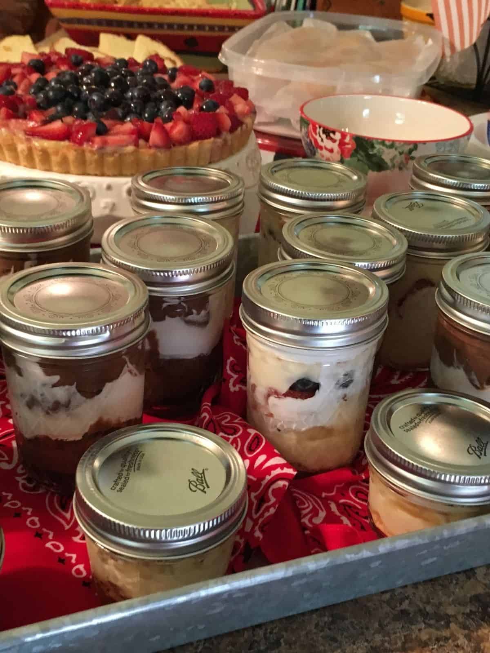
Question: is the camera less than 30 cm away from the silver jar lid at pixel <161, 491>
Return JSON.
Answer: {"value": false}

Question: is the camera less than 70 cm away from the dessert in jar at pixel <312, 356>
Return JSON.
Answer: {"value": true}

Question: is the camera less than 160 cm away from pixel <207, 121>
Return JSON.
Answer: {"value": true}

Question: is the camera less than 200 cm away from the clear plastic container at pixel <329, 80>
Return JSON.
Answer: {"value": true}

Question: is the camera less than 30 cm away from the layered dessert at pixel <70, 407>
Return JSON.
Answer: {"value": false}

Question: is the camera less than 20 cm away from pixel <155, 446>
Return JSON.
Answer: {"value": false}

